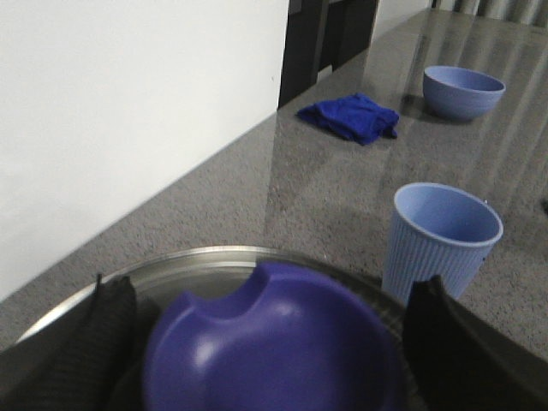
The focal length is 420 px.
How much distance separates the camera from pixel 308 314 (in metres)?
0.11

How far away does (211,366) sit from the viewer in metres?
0.10

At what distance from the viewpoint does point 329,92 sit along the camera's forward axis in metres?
0.88

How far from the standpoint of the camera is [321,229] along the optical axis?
479 mm

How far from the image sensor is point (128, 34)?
37.6cm

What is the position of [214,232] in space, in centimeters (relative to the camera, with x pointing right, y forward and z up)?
(-6.4, 45.1, -4.7)

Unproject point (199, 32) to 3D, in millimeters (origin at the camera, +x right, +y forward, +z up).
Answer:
(-83, 474, 174)

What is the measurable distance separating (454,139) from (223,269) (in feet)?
2.12

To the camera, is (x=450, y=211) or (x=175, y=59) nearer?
(x=450, y=211)

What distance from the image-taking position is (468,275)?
33.1 centimetres

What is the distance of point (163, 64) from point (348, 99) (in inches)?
15.66

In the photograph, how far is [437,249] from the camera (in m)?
0.32

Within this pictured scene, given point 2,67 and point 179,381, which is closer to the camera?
point 179,381

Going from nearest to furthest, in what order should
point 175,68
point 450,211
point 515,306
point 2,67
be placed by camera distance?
point 2,67
point 450,211
point 515,306
point 175,68

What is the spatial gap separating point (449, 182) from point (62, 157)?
1.622 feet

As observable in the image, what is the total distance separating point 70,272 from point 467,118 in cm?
71.4

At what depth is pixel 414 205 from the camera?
37.2cm

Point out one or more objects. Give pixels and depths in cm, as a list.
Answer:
- grey speckled stone worktop (325,183): 56.6 cm
- lid knob (270,343): 10.2 cm
